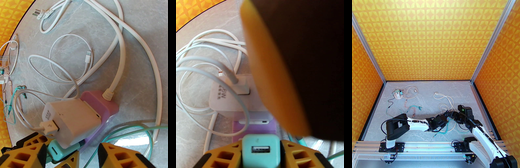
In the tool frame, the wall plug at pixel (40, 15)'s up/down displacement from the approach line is 6.2 inches up.
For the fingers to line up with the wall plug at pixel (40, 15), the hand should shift 3.3 inches to the left.
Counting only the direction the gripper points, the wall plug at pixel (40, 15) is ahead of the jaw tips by 9.6 inches.
